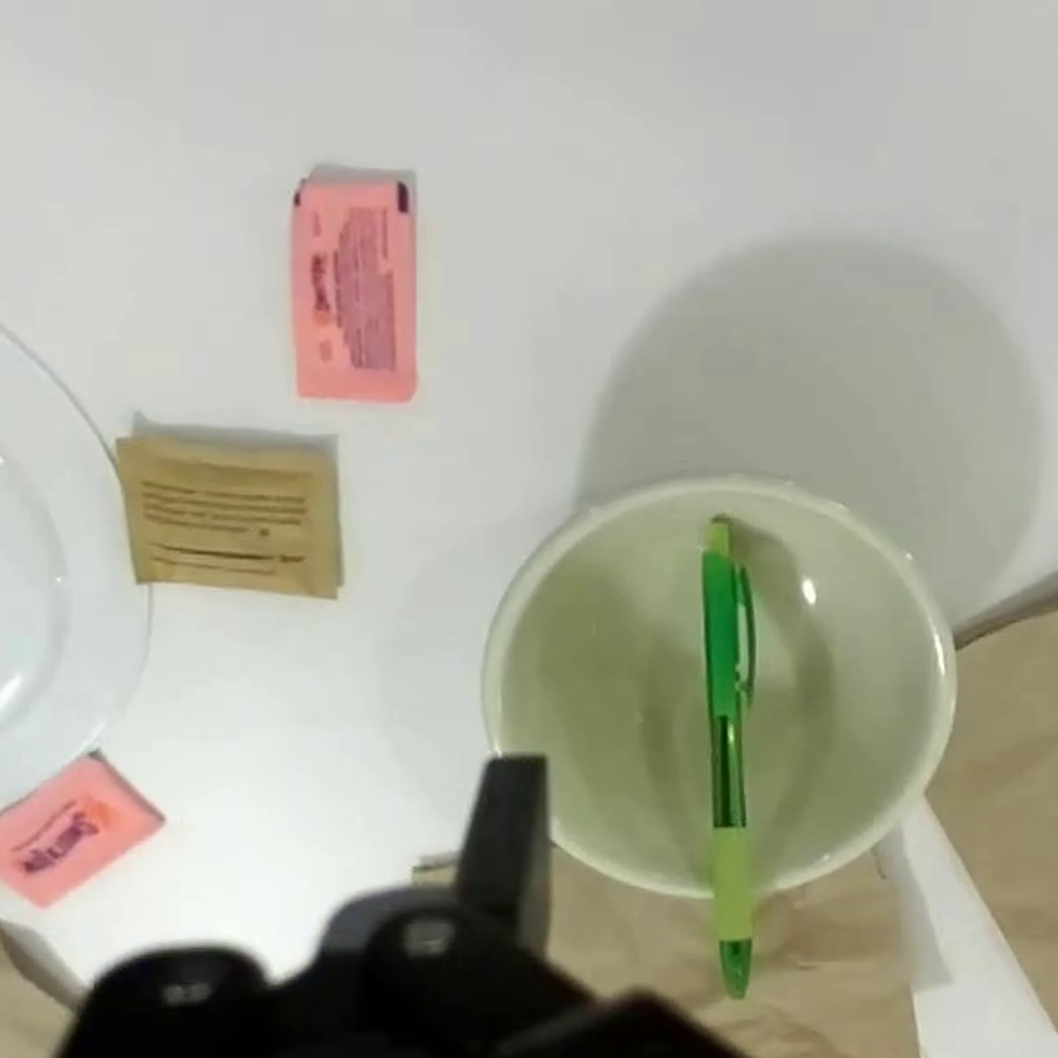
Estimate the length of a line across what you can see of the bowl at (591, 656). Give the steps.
Physical span ~ 13.1 cm
Edges: (484, 687), (954, 687)
Span in the image = 954 - 484 = 470 px
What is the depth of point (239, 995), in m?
0.105
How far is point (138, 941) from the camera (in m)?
0.469
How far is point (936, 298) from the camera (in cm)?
38.7
